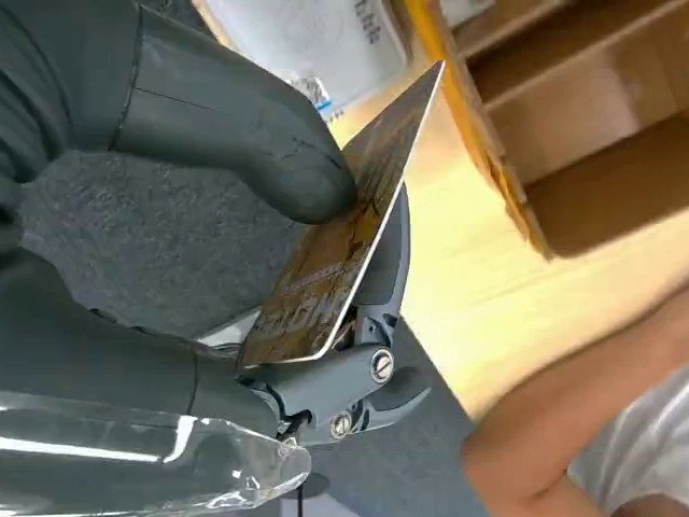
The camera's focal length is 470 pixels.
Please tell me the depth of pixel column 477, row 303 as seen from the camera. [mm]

Roughly 443 millimeters from the viewpoint.

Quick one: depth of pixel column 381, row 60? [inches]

10.5 inches.

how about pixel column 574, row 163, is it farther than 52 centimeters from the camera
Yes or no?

No

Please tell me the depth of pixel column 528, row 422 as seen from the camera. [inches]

Depth: 19.3 inches.

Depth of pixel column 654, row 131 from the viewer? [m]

Pixel column 654, row 131 sits about 0.250 meters away.

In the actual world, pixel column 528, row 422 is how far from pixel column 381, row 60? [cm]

40.2 centimeters or so.

